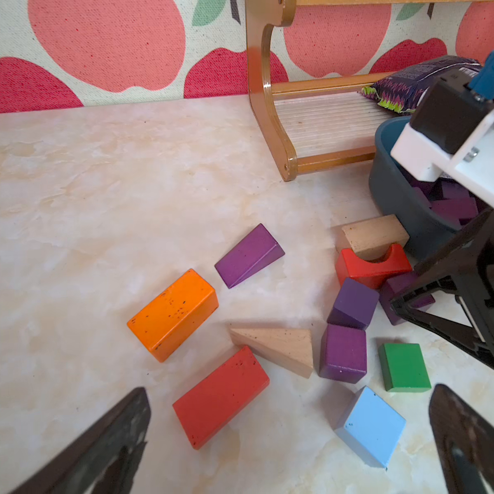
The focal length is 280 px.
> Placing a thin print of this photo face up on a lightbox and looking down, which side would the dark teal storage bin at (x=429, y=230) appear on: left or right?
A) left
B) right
B
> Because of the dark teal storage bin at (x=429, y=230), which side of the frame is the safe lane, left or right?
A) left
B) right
A
